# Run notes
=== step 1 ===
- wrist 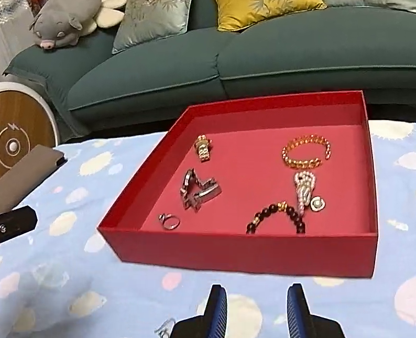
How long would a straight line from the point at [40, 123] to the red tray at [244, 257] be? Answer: 126.7 centimeters
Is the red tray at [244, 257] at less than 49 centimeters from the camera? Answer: Yes
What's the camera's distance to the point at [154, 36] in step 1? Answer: 134.2 centimeters
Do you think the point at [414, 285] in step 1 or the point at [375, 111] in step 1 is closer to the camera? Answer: The point at [414, 285] in step 1
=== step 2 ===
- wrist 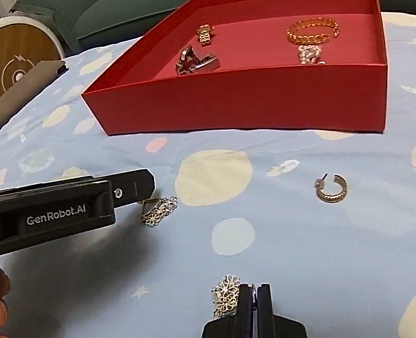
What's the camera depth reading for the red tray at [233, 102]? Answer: 21.6 centimeters
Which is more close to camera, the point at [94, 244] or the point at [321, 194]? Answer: The point at [321, 194]
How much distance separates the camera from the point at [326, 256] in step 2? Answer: 14.4 centimeters
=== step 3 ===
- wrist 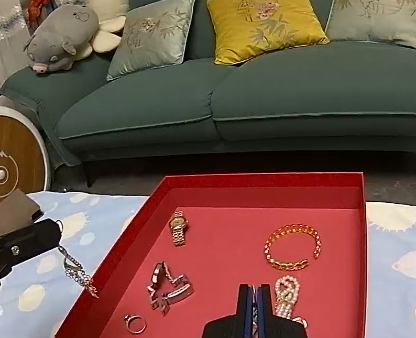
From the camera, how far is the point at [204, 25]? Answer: 132.2 centimeters
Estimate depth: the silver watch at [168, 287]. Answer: 31.0 centimeters
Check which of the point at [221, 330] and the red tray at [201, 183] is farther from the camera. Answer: The red tray at [201, 183]
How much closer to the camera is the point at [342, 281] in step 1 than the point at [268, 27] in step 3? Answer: 87.2 centimeters
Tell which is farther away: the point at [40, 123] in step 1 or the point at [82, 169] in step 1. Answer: The point at [40, 123] in step 1
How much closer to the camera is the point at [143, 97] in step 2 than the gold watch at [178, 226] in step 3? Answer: 12.8 centimeters
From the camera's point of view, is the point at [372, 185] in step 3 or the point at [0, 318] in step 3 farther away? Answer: The point at [372, 185] in step 3
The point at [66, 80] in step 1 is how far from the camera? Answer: 129.9 centimeters
